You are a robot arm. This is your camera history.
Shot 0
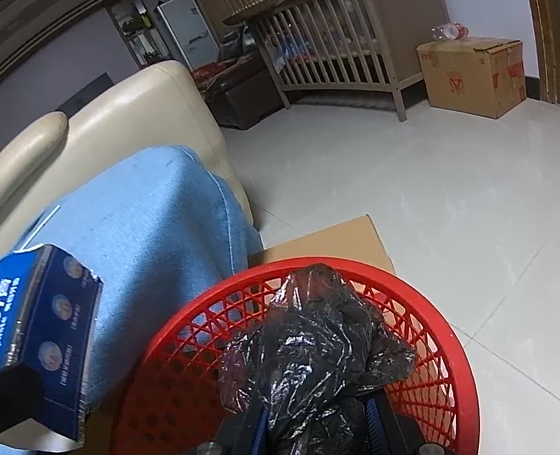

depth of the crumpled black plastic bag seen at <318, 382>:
9.4 centimeters
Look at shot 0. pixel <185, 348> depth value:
25.4 centimeters
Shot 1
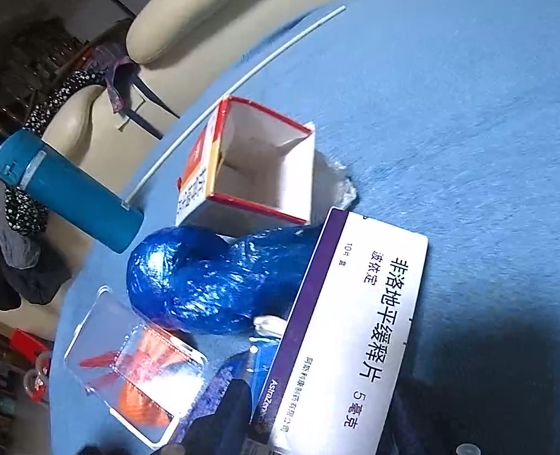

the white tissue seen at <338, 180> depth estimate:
18.6 centimeters
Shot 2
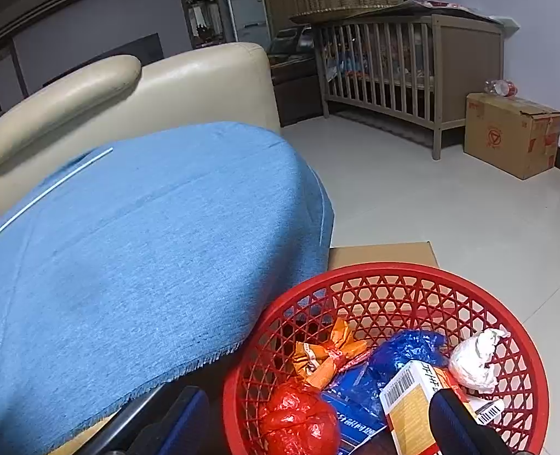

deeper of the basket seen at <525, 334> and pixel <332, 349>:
Pixel <332, 349>
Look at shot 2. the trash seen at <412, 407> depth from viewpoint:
20.0 centimeters
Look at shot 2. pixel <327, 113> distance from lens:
272.5 centimeters
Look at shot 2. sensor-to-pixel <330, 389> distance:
27.2 centimeters
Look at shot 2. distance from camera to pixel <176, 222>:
35.0 centimeters
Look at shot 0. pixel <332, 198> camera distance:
137.3 centimeters
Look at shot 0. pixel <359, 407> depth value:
9.1 centimeters
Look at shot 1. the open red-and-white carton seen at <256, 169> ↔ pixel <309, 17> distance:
54.9 centimeters
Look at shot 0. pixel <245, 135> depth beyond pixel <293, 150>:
62.9 centimeters
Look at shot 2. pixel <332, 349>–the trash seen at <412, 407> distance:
10.3 centimeters
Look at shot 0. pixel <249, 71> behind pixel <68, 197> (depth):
174.5 centimeters
